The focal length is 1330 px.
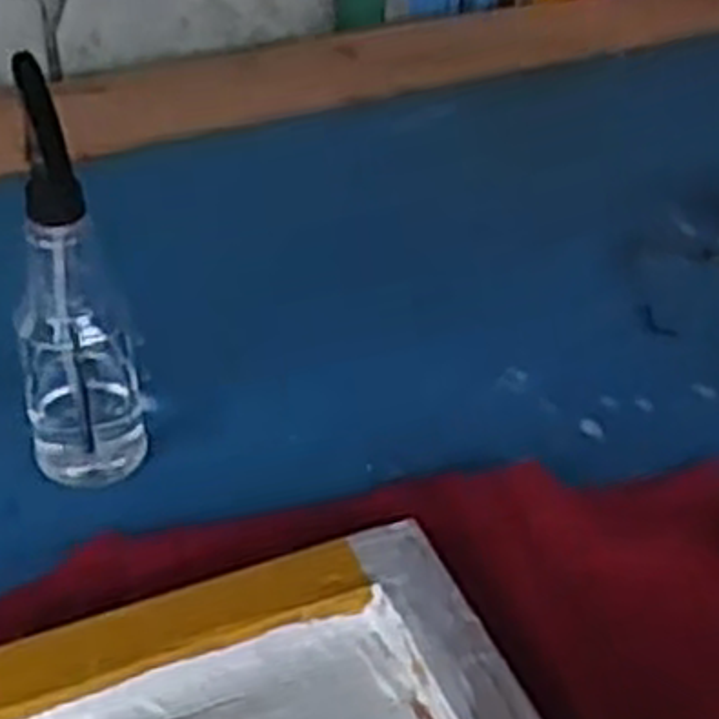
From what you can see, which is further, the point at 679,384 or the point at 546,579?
the point at 679,384

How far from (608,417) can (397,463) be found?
149mm

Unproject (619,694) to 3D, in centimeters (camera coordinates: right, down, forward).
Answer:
(14.0, 18.1, 70.3)

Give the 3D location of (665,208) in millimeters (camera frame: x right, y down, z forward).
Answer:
(248, -122, 1074)

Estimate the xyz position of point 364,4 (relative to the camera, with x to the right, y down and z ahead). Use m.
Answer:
(0.007, -0.375, 1.428)

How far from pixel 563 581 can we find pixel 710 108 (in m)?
0.653

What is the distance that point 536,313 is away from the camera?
0.999 metres

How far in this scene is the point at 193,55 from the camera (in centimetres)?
137.7

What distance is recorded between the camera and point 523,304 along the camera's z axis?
1.009 metres

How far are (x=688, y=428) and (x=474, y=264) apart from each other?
26.0cm

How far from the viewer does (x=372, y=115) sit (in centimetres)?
120.8

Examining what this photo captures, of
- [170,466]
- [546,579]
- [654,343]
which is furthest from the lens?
[654,343]

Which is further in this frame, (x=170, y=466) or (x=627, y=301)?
(x=627, y=301)

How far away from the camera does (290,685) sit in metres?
0.702

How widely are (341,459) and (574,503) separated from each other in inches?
6.23

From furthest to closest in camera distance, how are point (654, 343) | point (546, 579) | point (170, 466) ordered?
point (654, 343) > point (170, 466) > point (546, 579)

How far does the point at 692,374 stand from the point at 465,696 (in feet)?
1.163

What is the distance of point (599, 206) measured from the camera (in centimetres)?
108.0

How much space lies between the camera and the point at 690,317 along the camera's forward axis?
973 mm

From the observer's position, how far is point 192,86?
1281mm

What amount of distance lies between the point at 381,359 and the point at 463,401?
86mm

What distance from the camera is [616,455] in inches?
33.46
